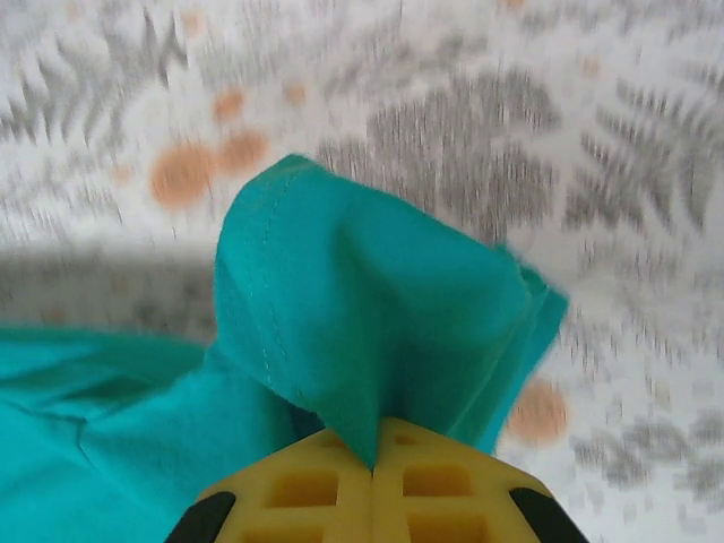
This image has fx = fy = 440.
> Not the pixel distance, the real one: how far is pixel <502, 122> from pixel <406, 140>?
5.5 centimetres.
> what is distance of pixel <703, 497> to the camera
18.5 centimetres.
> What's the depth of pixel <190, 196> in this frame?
27.2 centimetres.
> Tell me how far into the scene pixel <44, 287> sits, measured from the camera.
27.3 centimetres.
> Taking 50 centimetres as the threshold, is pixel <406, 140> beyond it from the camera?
No.
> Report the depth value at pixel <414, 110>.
26.0 centimetres.
